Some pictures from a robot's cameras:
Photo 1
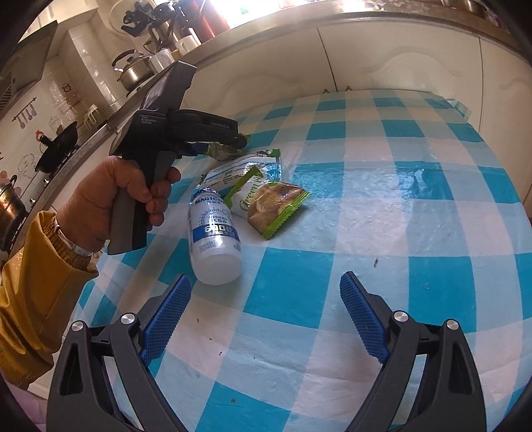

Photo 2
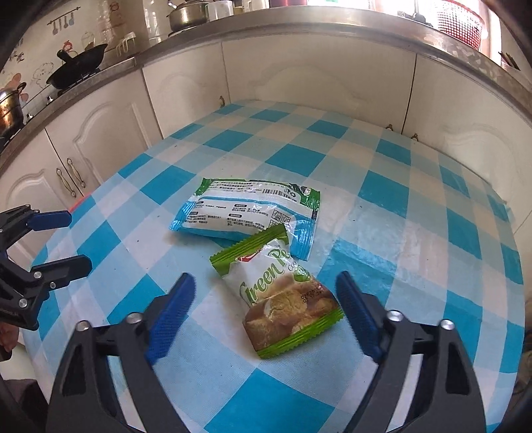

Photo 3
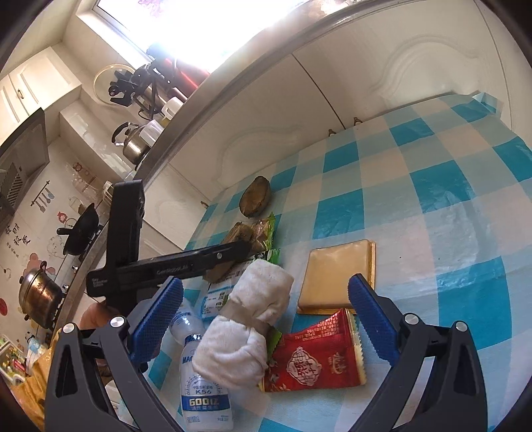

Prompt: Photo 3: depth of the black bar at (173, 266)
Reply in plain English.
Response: Judging by eye, the black bar at (173, 266) is 16 cm from the camera.

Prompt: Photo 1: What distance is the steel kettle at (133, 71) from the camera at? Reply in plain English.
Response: Along the camera's viewing axis, the steel kettle at (133, 71) is 60 cm out.

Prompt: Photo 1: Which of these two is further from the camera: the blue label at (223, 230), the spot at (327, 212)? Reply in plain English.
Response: Checking the blue label at (223, 230) against the spot at (327, 212), the farther from the camera turns out to be the spot at (327, 212).

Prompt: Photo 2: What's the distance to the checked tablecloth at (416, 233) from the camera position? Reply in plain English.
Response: Relative to the camera, the checked tablecloth at (416, 233) sits at a depth of 16 cm.

